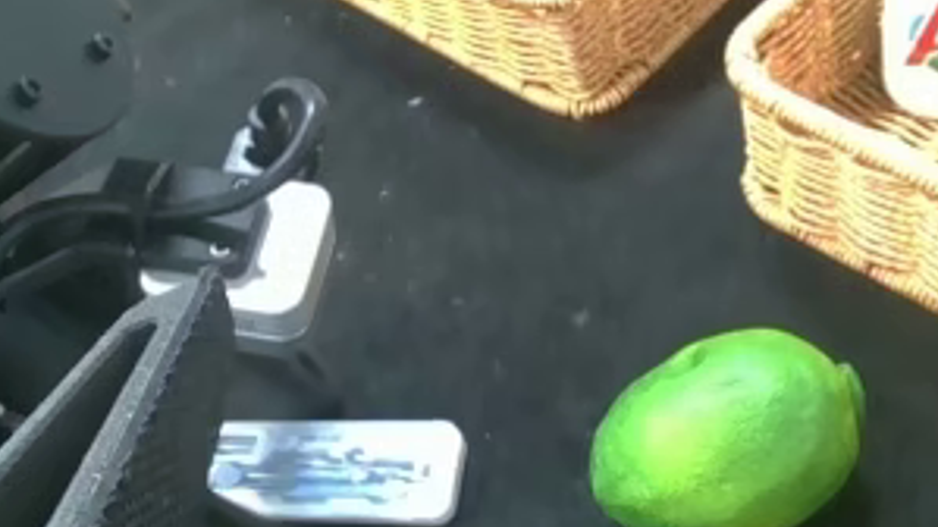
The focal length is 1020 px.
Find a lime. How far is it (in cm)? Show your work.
Pixel: (726, 443)
Opposite edges: (615, 520), (847, 365)
Size in the image = √((847 − 615)² + (520 − 365)²) = 279 px
True size ≈ 8.2 cm
Distance from the camera = focal length × true size / size in the image = 1020 × 8.2 / 279 = 30.0 cm
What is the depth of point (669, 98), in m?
0.443
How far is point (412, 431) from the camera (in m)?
0.376
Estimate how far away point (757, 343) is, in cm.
29.8
